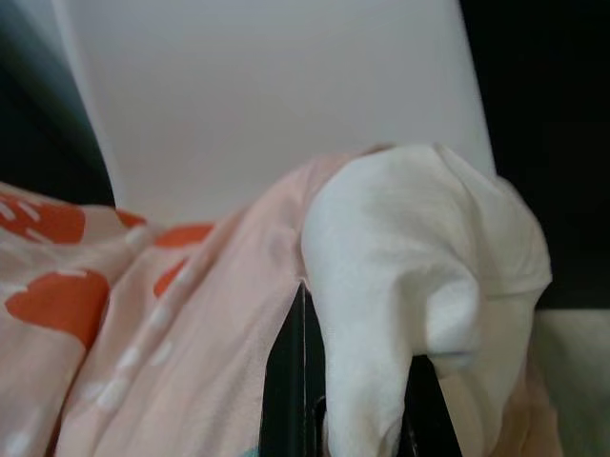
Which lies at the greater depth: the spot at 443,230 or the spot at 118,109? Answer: the spot at 118,109
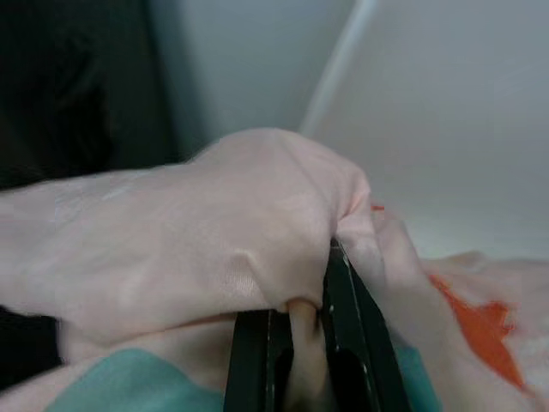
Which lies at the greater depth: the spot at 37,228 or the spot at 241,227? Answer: the spot at 37,228
